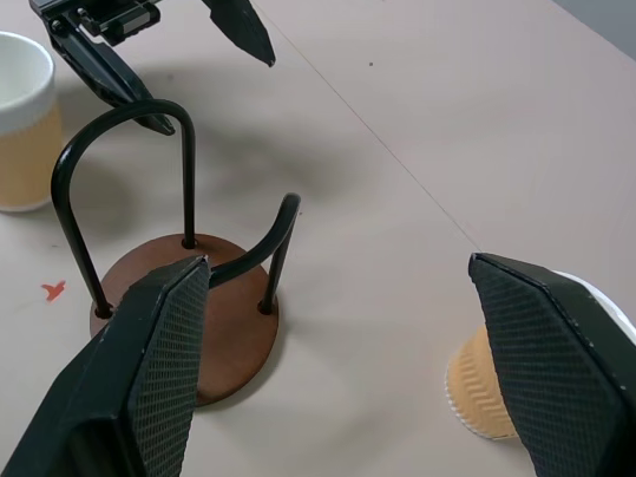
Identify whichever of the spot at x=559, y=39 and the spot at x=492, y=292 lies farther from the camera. spot at x=559, y=39
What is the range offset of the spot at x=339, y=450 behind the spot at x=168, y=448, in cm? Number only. 17.7
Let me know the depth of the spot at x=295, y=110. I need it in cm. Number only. 37.3
